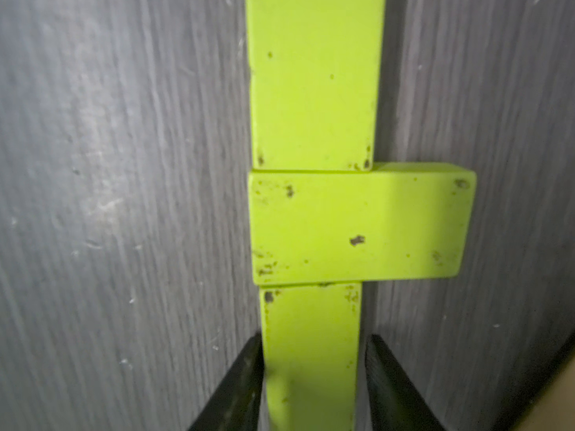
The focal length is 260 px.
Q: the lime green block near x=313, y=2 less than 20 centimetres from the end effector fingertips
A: Yes.
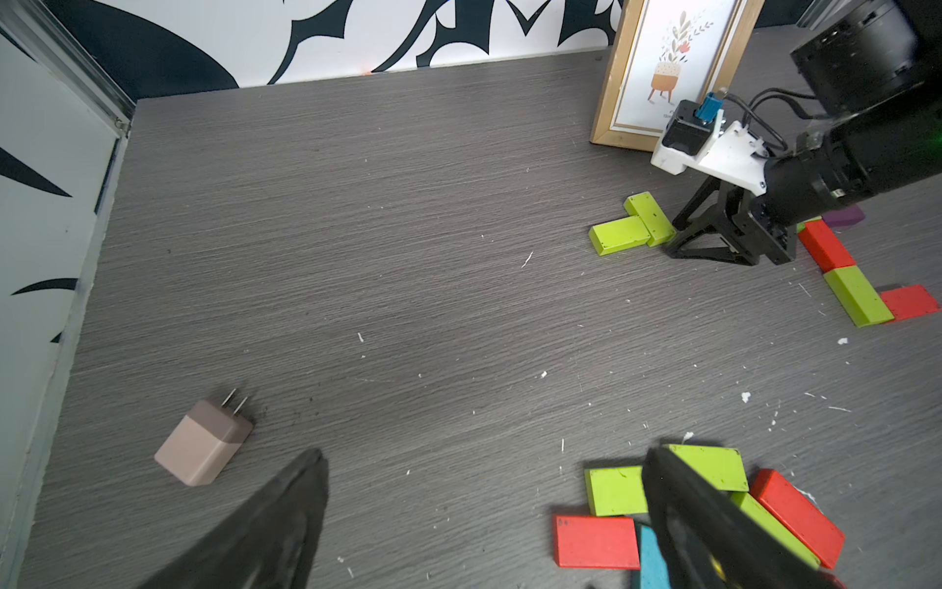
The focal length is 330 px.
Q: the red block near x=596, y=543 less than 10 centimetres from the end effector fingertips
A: No.
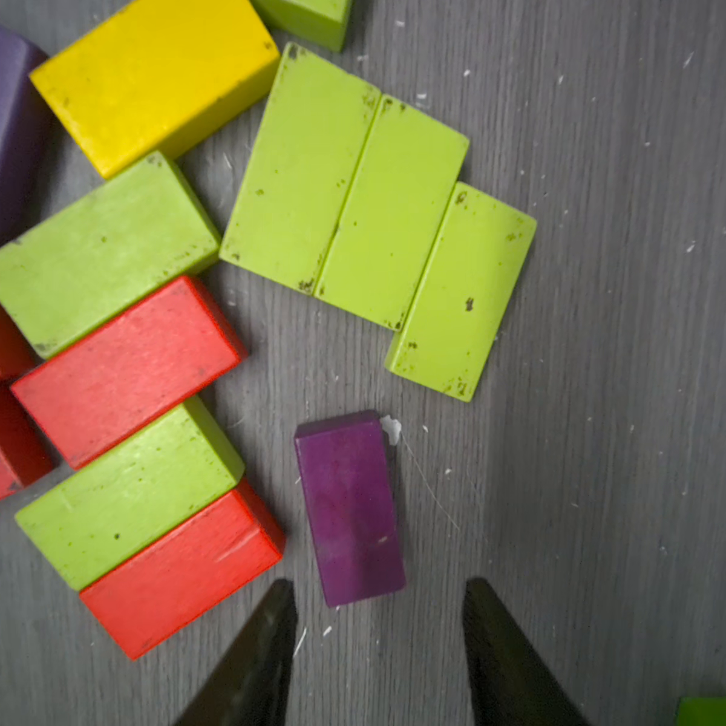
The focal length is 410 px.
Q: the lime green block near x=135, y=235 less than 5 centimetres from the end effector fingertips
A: No.
